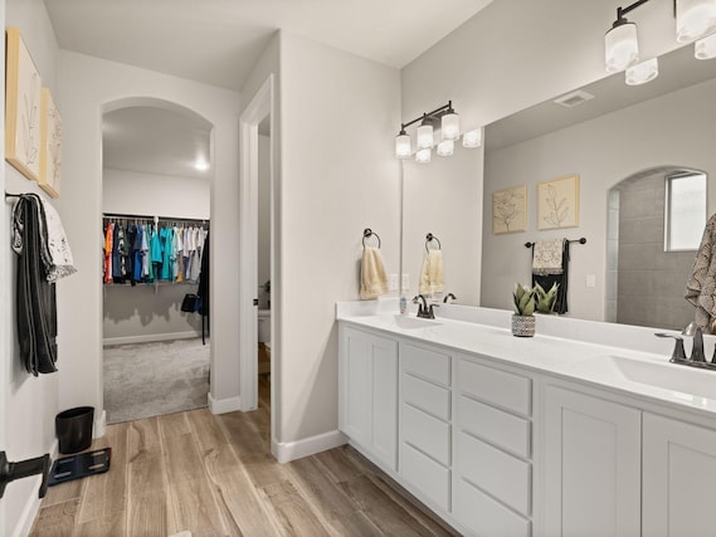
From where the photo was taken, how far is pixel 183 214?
655 cm

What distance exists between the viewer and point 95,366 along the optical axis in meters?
2.87

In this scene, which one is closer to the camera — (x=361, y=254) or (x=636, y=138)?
(x=636, y=138)

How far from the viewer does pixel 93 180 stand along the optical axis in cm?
286

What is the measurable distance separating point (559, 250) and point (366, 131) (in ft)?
4.98

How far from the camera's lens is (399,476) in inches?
82.2

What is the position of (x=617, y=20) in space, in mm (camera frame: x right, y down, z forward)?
(1006, -962, 1573)

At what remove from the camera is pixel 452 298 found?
2.61 meters

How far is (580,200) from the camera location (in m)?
1.86

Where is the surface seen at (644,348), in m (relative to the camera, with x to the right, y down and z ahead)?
(1.15, 0.32, 1.63)

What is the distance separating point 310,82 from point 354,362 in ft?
5.85

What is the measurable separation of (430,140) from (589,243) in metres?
1.21

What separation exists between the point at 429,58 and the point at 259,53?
1155 millimetres

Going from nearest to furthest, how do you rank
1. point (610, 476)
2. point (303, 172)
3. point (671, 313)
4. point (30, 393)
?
point (610, 476) → point (671, 313) → point (30, 393) → point (303, 172)

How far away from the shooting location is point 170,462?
2.53 meters

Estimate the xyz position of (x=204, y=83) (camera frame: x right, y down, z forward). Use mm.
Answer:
(-1207, -1456, 3224)

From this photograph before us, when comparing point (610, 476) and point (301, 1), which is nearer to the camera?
point (610, 476)

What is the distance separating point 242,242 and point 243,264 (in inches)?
7.3

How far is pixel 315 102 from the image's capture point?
2.60 metres

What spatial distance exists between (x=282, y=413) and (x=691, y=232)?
2228 millimetres

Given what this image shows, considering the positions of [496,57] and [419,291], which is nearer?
[496,57]

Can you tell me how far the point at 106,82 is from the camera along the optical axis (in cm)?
288

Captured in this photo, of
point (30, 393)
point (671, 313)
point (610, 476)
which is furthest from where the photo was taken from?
point (30, 393)
